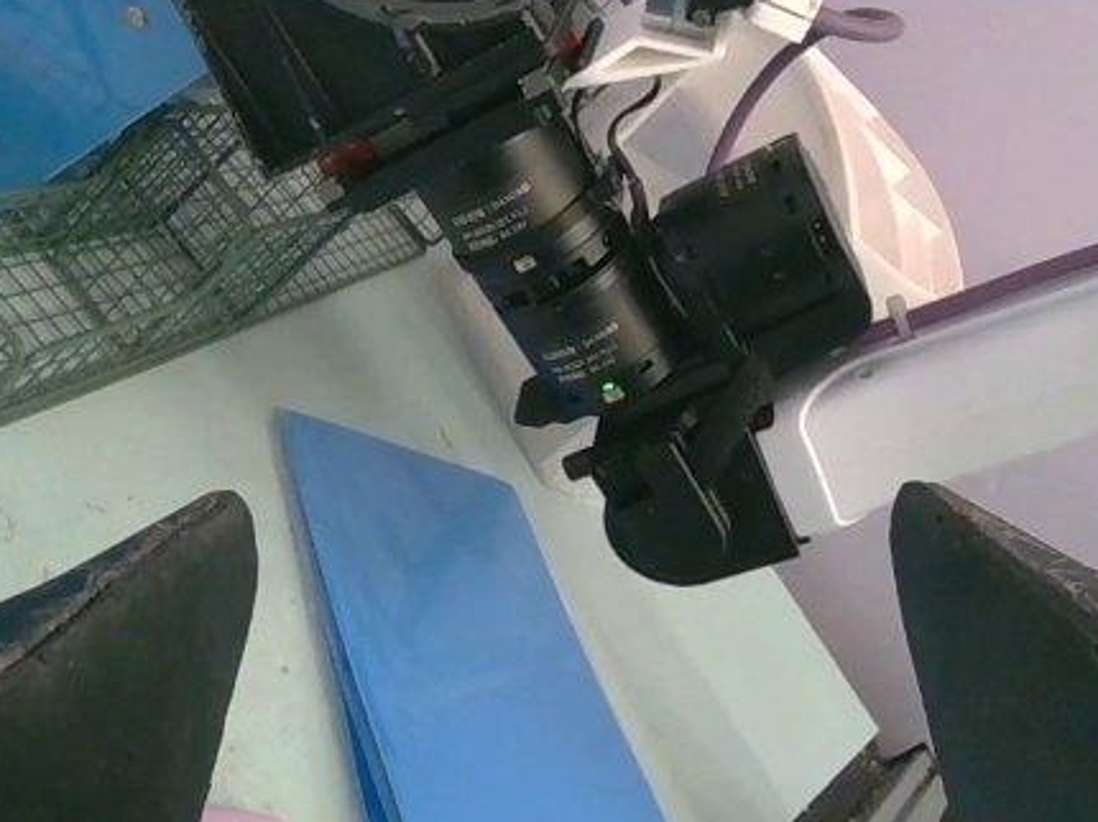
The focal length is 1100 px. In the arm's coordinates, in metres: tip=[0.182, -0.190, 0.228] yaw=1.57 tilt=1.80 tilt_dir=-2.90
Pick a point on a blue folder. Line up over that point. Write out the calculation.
Blue folder: at (511, 810)
Where the gripper would land: below the picture
Error right in the picture ≈ 0.177 m
Error up in the picture ≈ 0.161 m
Picture right, in the arm's axes = (cos(yaw), sin(yaw)) = (cos(1.57), sin(1.57)) = (0.001, 1.000)
Picture up, in the arm's axes = (-sin(yaw), cos(yaw)) = (-1.000, 0.001)
Move = error right · picture right + error up · picture up = 0.177 · (0.001, 1.000) + 0.161 · (-1.000, 0.001) = (-0.161, 0.177) m
Target = tip + move = (0.182, -0.190) + (-0.161, 0.177) = (0.021, -0.013) m
Distance to move = √((-0.161)² + 0.177²) = 0.239 m
Lined up before moving (within 0.02 m)? 0.239 ≥ 0.02, so no
